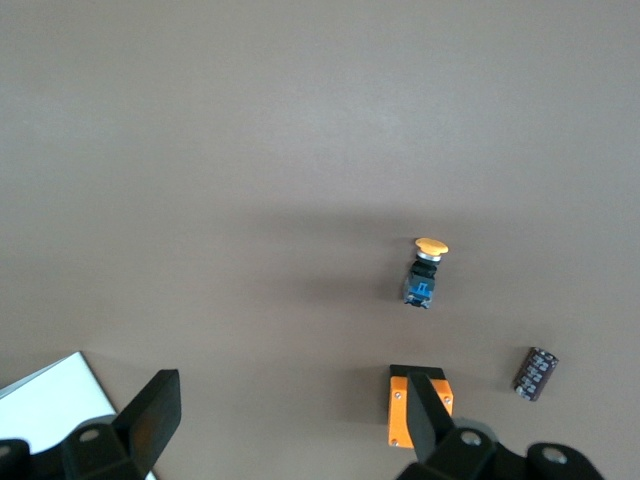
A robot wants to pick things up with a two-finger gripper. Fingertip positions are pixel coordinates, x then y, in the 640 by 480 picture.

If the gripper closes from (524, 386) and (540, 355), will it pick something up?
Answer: No

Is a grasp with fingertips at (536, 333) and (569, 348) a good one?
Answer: No

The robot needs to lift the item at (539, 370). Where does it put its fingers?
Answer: [[505, 369], [557, 378]]

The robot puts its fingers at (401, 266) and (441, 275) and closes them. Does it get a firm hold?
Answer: Yes

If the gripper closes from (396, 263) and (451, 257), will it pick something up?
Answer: Yes

